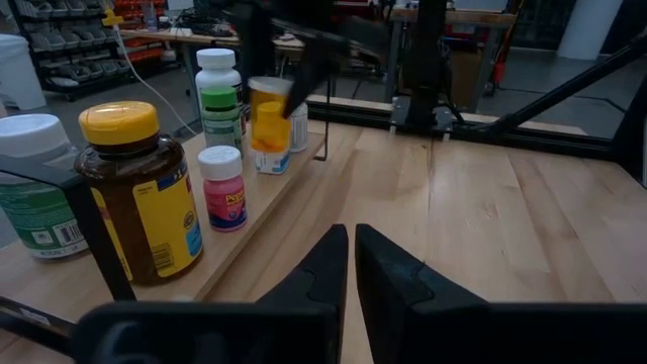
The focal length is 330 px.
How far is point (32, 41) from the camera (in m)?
3.033
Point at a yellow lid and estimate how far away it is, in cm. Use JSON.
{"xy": [117, 122], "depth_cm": 20.8}
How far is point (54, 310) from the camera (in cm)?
24.3
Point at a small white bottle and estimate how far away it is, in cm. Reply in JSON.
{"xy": [216, 59], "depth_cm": 44.1}
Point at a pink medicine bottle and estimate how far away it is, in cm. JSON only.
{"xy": [218, 158], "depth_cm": 29.2}
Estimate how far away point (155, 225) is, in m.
0.239
